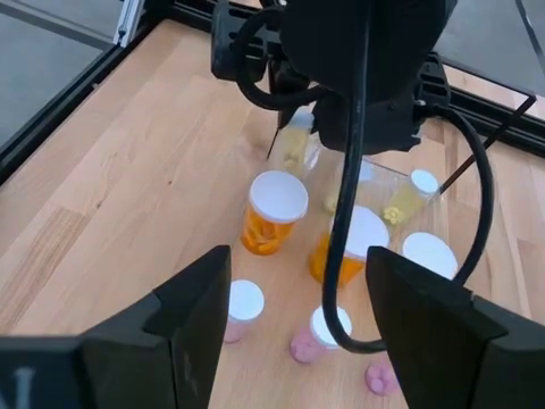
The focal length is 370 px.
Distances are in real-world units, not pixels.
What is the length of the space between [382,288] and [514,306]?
0.409 meters

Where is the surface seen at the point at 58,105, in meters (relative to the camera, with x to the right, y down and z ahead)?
(-0.255, -0.118, 0.429)

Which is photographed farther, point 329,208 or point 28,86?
point 28,86

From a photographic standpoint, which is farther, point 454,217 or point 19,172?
point 454,217

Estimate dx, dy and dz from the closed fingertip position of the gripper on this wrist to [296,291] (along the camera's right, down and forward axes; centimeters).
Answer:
(1.3, 5.4, 20.2)

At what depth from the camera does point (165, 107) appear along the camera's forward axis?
1.524 ft

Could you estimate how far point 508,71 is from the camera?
2.580 m

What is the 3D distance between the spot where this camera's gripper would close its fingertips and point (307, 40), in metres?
0.095

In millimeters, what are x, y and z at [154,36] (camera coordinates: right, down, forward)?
(-177, -252, 548)

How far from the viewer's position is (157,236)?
1.172ft

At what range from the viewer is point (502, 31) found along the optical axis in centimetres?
298.4

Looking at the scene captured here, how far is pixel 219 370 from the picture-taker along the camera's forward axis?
0.850 ft

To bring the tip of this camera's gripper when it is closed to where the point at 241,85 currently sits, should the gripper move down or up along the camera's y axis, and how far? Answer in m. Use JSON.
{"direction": "up", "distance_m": 0.093}

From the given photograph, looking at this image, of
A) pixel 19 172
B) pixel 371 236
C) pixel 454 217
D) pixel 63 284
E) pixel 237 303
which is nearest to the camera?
pixel 237 303

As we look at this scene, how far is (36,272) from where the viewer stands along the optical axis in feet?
1.017

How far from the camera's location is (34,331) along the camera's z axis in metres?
0.284

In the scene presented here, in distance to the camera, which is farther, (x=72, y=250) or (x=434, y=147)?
(x=434, y=147)

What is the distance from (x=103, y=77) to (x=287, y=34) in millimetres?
415

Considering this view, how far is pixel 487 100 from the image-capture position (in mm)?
628

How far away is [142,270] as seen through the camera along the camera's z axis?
1.094 ft

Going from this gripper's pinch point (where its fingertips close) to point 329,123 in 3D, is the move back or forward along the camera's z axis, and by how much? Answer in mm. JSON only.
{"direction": "forward", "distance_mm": 131}

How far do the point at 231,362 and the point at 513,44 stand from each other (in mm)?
3482

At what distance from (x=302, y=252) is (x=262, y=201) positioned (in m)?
0.084

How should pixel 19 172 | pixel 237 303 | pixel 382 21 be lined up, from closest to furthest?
1. pixel 382 21
2. pixel 237 303
3. pixel 19 172

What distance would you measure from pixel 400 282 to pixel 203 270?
46mm

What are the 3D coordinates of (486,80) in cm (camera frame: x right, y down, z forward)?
(40.3, -23.5, 70.2)

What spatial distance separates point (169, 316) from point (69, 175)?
366 millimetres
